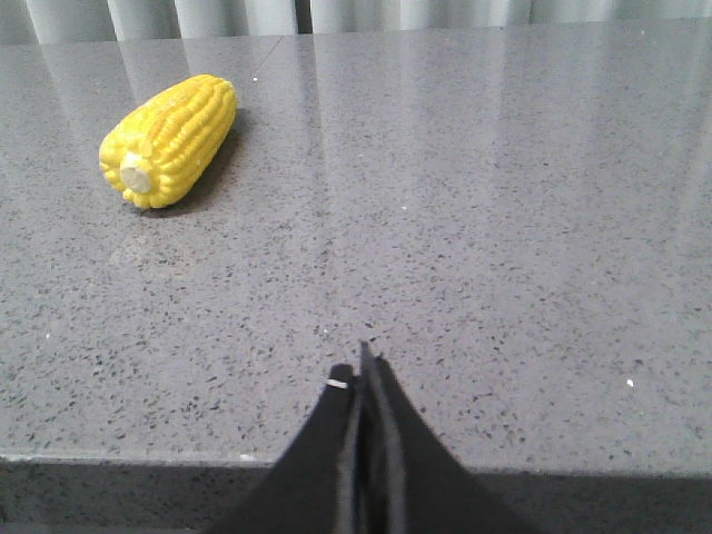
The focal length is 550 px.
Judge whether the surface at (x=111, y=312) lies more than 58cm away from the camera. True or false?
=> false
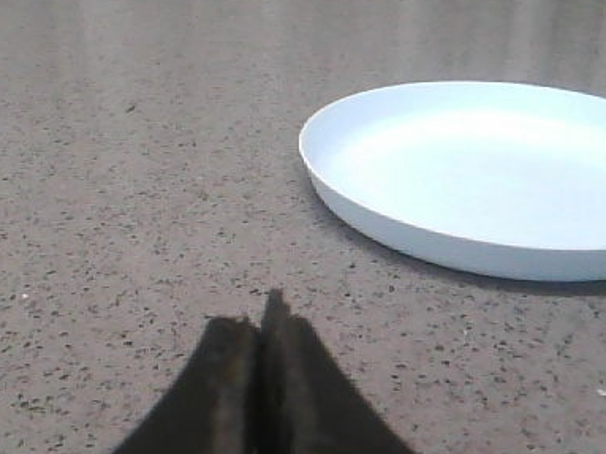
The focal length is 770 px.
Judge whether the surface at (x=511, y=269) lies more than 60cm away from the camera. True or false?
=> false
